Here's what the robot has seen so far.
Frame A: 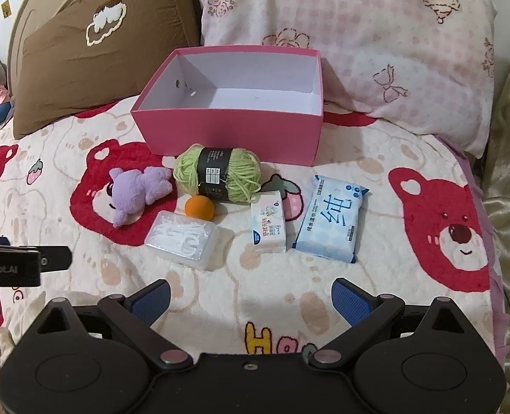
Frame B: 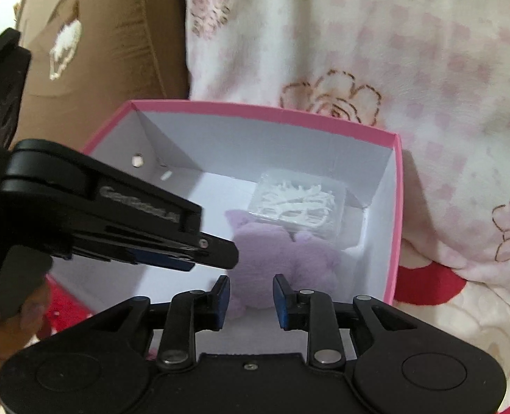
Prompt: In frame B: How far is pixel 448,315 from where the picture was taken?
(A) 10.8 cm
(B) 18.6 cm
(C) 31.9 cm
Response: (B) 18.6 cm

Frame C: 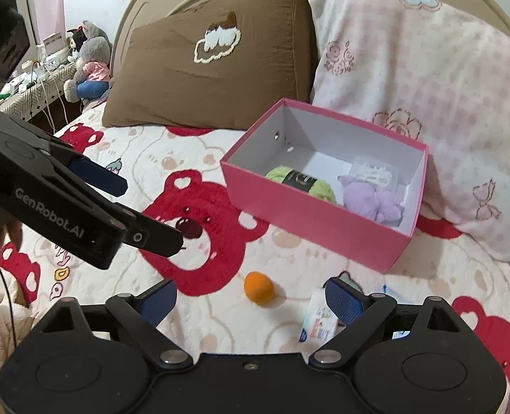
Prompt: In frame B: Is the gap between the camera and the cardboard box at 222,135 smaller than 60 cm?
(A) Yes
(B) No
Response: (A) Yes

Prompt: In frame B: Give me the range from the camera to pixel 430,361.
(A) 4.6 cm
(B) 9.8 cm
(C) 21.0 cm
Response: (A) 4.6 cm

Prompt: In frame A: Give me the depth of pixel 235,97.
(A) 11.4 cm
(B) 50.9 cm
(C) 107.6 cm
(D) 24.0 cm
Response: (B) 50.9 cm

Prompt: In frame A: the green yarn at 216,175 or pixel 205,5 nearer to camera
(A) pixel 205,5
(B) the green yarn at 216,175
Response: (B) the green yarn at 216,175

